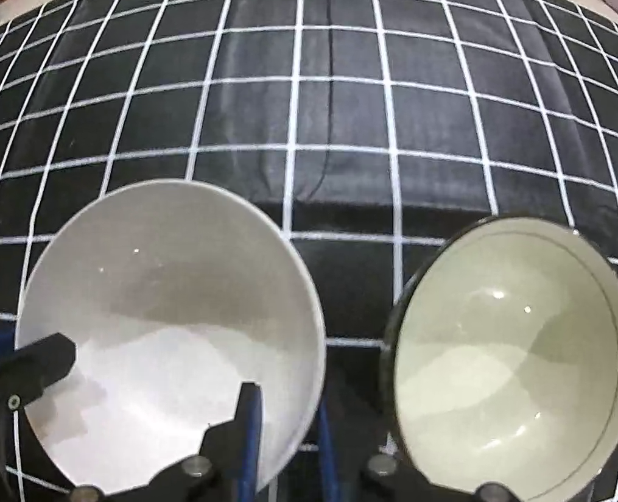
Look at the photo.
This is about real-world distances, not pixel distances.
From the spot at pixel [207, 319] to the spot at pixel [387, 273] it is 9 centimeters.
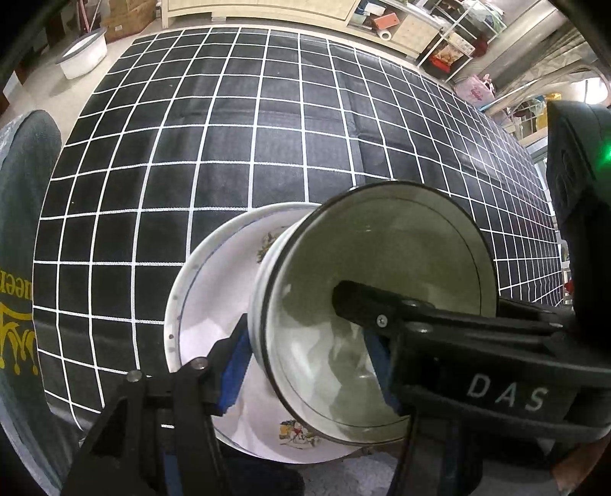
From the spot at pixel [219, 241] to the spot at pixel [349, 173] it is 14 centimeters.
